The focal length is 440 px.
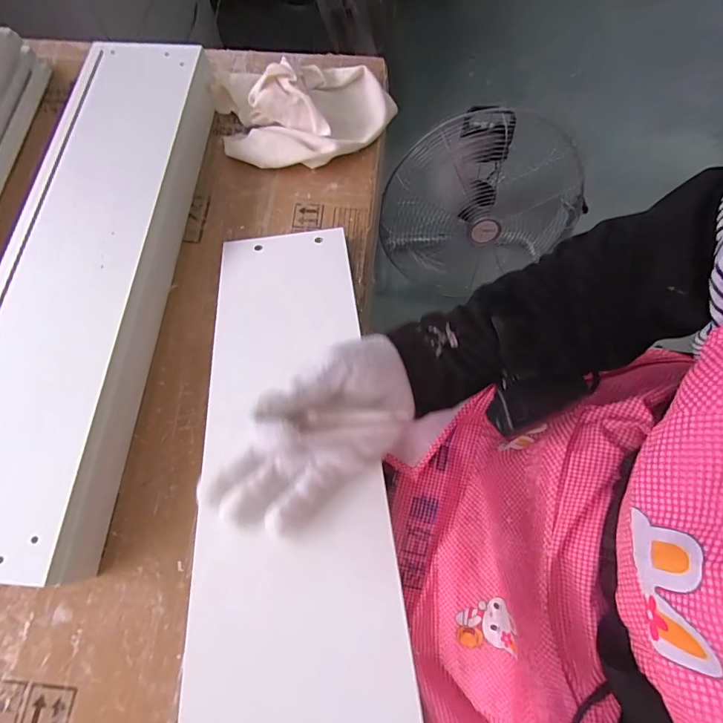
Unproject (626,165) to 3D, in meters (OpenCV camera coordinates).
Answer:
(0.957, -0.708, 1.592)

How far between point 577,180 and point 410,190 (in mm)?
385

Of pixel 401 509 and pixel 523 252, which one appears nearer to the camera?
pixel 401 509

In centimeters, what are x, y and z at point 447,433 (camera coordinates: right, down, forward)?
(8.4, 7.0, 43.1)

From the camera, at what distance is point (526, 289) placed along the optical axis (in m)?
0.317

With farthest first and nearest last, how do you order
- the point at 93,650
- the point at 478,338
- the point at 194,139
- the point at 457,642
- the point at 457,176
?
the point at 457,176 > the point at 194,139 > the point at 457,642 > the point at 93,650 > the point at 478,338

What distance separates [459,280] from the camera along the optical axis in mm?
1259

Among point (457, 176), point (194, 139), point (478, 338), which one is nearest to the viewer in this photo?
point (478, 338)

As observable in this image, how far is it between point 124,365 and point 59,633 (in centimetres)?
21.9

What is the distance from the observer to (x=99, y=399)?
0.384 meters

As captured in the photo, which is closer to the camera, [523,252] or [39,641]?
[39,641]

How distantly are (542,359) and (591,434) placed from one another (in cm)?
8.3

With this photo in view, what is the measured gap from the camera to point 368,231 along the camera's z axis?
0.490 m

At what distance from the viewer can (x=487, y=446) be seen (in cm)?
43.4

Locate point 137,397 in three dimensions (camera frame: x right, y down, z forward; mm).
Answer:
(-210, 34, 414)

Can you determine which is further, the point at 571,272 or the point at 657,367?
the point at 657,367

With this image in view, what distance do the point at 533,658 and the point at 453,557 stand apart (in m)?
0.095

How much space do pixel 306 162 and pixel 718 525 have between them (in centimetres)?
49.1

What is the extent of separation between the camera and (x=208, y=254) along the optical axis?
477 mm

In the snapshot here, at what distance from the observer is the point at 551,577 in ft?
1.041

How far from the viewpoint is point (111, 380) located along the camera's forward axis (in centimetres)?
39.4

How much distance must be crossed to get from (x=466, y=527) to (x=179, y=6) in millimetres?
1475

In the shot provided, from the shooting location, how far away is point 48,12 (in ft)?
3.013
